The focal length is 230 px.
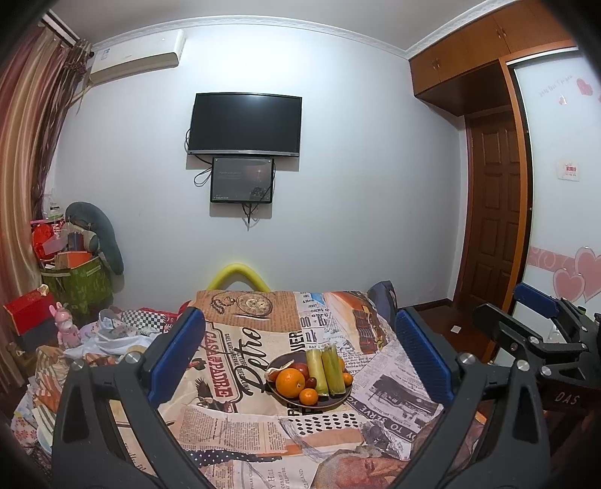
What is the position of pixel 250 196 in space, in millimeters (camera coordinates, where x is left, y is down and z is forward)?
(319, -284, 1399)

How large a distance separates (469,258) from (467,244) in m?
0.141

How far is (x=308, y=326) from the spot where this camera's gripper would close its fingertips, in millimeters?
629

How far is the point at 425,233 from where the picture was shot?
1874 mm

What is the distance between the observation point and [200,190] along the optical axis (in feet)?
4.555

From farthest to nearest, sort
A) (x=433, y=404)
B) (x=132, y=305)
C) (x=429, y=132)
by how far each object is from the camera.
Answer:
(x=429, y=132) → (x=132, y=305) → (x=433, y=404)

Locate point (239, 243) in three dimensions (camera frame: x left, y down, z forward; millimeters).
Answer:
(415, 7, 1512)

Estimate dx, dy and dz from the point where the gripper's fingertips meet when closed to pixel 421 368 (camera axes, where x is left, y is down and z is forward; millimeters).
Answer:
(-52, 19, -52)

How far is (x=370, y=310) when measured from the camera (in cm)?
83.9

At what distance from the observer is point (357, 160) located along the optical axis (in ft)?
5.272

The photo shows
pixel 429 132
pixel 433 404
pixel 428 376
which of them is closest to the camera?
pixel 428 376

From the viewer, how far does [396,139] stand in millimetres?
1656

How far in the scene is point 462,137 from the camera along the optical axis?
5.847 ft

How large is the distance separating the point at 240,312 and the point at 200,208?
37.05 inches

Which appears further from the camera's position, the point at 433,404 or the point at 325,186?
the point at 325,186

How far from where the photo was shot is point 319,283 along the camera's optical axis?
1.700 m

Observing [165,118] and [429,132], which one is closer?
[165,118]

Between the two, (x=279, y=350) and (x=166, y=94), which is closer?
(x=279, y=350)

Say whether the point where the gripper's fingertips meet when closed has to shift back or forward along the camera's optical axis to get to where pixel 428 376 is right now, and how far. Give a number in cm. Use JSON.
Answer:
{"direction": "back", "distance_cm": 5.8}

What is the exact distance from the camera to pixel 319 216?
63.40 inches

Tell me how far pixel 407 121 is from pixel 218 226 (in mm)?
1755

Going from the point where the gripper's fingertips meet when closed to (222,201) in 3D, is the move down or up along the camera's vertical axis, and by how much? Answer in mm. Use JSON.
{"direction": "up", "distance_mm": 292}

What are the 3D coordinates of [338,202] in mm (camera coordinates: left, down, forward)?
(-263, -288, 1624)

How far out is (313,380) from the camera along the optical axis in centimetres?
41.2

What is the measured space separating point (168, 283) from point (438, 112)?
279.1cm

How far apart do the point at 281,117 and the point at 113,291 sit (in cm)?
178.7

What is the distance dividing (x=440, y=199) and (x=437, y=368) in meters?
2.233
